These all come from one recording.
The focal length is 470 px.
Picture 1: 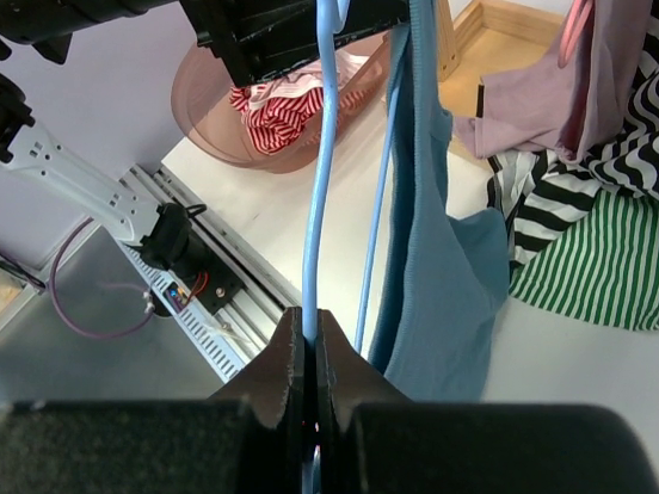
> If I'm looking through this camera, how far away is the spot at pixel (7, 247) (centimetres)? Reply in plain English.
Roughly 83.7 centimetres.
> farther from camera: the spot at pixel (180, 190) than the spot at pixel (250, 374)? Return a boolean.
true
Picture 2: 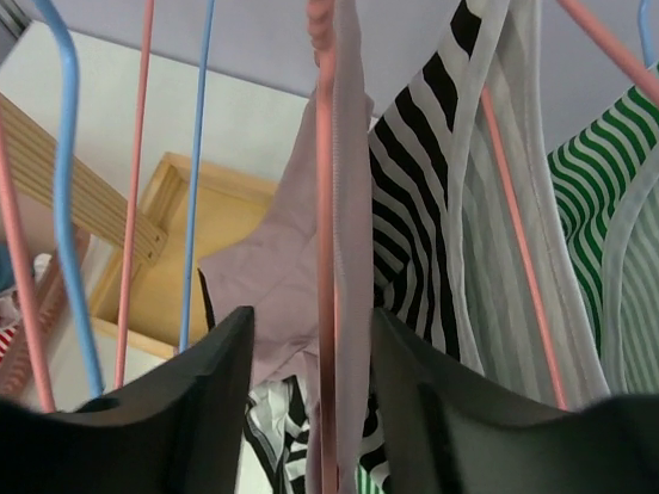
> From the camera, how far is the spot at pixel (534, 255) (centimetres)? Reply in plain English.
21.0 centimetres from the camera.
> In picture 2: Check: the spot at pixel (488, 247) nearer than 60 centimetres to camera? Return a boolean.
true
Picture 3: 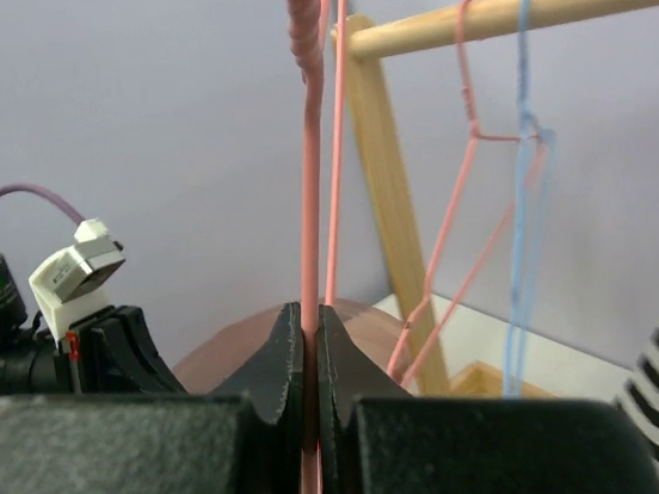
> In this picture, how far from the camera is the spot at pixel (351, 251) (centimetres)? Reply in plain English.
Its depth is about 106.0 centimetres.
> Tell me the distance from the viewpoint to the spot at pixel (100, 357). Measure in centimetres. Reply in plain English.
About 32.3 centimetres from the camera.
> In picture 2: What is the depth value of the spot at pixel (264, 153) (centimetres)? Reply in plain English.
Close to 64.2 centimetres.
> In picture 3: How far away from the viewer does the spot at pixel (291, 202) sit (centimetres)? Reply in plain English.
Somewhere near 93.6 centimetres.
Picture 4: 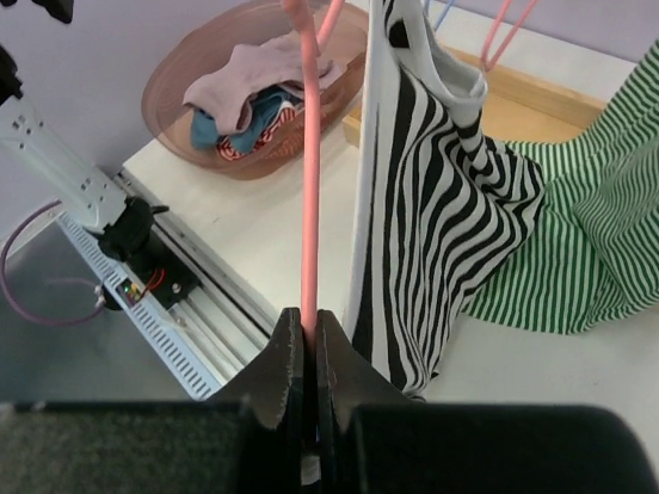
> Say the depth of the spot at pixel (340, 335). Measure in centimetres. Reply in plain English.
Around 11.3 centimetres.
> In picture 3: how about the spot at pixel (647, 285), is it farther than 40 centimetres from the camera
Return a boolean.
true
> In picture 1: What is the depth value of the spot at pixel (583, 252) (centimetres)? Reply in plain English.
Close to 55.1 centimetres.
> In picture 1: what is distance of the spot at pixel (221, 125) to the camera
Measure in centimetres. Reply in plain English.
Looks like 88.1 centimetres.
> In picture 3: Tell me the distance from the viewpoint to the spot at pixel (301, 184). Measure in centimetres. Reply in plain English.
Estimated at 93.9 centimetres.
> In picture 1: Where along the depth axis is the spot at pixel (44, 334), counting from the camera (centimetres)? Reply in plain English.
81.7 centimetres from the camera.
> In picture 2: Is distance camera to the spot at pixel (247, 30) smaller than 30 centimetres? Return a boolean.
false
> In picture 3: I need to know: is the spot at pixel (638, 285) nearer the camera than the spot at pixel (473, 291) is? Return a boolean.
true
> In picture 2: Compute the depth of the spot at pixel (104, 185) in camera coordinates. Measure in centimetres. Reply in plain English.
43.6 centimetres from the camera.
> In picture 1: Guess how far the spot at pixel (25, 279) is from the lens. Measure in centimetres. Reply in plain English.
Close to 85.5 centimetres.
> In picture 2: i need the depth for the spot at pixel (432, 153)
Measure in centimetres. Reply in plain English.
Roughly 29.2 centimetres.
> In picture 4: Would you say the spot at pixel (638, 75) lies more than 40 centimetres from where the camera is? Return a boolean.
true
